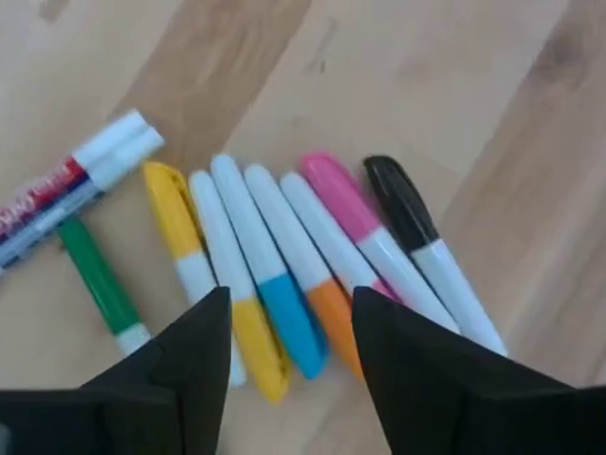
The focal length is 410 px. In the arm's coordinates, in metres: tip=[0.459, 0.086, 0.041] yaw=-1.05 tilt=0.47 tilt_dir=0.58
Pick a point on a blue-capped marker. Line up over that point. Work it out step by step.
Blue-capped marker: at (299, 334)
Going straight down, the gripper lands at: (284, 293)
Gap right in the image ≈ 0.005 m
Gap up in the image ≈ -0.015 m
Image right, in the arm's axes = (cos(yaw), sin(yaw)) = (cos(-1.05), sin(-1.05)) = (0.498, -0.867)
Image up, in the arm's axes = (-sin(yaw), cos(yaw)) = (0.867, 0.498)
Move = gap right * image right + gap up * image up = 0.005 * (0.498, -0.867) + (-0.015) * (0.867, 0.498) = (-0.011, -0.012) m
Goal = tip + move = (0.459, 0.086) + (-0.011, -0.012) = (0.448, 0.074) m
Distance to move = sqrt((-0.011)^2 + (-0.012)^2) = 0.016 m
Lined up before the move (within 0.02 m)? 0.016 < 0.02, so yes
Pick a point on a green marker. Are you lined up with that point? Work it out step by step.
Green marker: at (106, 291)
Going straight down, the gripper lands at: (284, 293)
Gap right in the image ≈ -0.066 m
Gap up in the image ≈ 0.000 m
Image right, in the arm's axes = (cos(yaw), sin(yaw)) = (cos(-1.05), sin(-1.05)) = (0.498, -0.867)
Image up, in the arm's axes = (-sin(yaw), cos(yaw)) = (0.867, 0.498)
Move = gap right * image right + gap up * image up = -0.066 * (0.498, -0.867) + 0.000 * (0.867, 0.498) = (-0.033, 0.057) m
Goal = tip + move = (0.459, 0.086) + (-0.033, 0.057) = (0.426, 0.143) m
Distance to move = sqrt((-0.033)^2 + 0.057^2) = 0.066 m
Lined up (within 0.02 m)? 0.066 >= 0.02, so no
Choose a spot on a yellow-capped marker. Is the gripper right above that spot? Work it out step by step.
Yellow-capped marker: at (166, 182)
Going straight down, the gripper lands at: (284, 293)
Gap right in the image ≈ -0.045 m
Gap up in the image ≈ 0.041 m
Image right, in the arm's axes = (cos(yaw), sin(yaw)) = (cos(-1.05), sin(-1.05)) = (0.498, -0.867)
Image up, in the arm's axes = (-sin(yaw), cos(yaw)) = (0.867, 0.498)
Move = gap right * image right + gap up * image up = -0.045 * (0.498, -0.867) + 0.041 * (0.867, 0.498) = (0.013, 0.059) m
Goal = tip + move = (0.459, 0.086) + (0.013, 0.059) = (0.472, 0.145) m
Distance to move = sqrt(0.013^2 + 0.059^2) = 0.060 m
Lined up (within 0.02 m)? 0.060 >= 0.02, so no
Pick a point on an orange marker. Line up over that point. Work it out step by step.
Orange marker: at (328, 298)
Going straight down, the gripper lands at: (284, 293)
Gap right in the image ≈ 0.016 m
Gap up in the image ≈ -0.002 m
Image right, in the arm's axes = (cos(yaw), sin(yaw)) = (cos(-1.05), sin(-1.05)) = (0.498, -0.867)
Image up, in the arm's axes = (-sin(yaw), cos(yaw)) = (0.867, 0.498)
Move = gap right * image right + gap up * image up = 0.016 * (0.498, -0.867) + (-0.002) * (0.867, 0.498) = (0.006, -0.015) m
Goal = tip + move = (0.459, 0.086) + (0.006, -0.015) = (0.465, 0.071) m
Distance to move = sqrt(0.006^2 + (-0.015)^2) = 0.016 m
Lined up before the move (within 0.02 m)? 0.016 < 0.02, so yes
